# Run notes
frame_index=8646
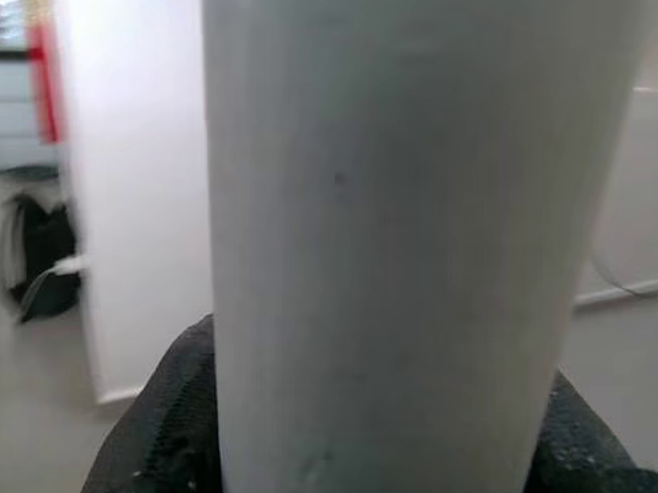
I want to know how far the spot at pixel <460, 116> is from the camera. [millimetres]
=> 55
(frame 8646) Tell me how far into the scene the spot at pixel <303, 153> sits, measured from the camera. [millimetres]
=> 58
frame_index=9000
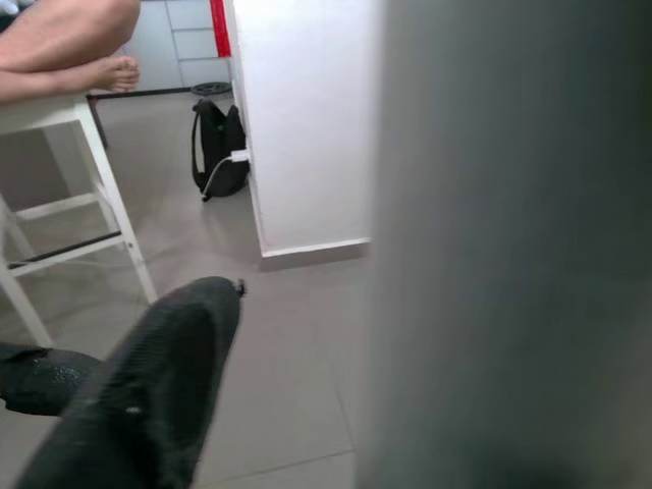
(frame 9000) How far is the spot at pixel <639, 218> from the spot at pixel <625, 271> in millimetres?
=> 13
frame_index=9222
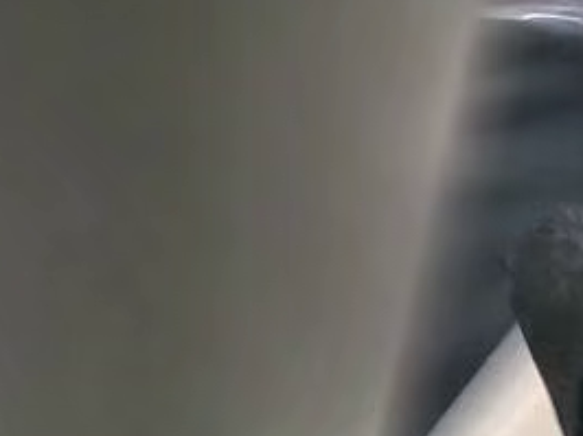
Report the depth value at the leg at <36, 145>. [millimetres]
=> 63
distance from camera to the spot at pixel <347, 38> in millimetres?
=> 68
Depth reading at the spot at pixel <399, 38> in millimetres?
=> 72
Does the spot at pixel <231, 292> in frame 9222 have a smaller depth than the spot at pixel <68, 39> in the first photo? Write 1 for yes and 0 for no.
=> 1
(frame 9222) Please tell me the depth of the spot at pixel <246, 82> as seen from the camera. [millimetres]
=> 66
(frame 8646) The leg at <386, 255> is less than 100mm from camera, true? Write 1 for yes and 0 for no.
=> 1
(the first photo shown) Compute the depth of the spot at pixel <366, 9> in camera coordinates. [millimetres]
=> 52
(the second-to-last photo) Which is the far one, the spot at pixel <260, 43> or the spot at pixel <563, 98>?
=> spot at pixel <260, 43>
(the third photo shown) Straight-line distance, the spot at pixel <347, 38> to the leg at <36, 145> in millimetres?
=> 25
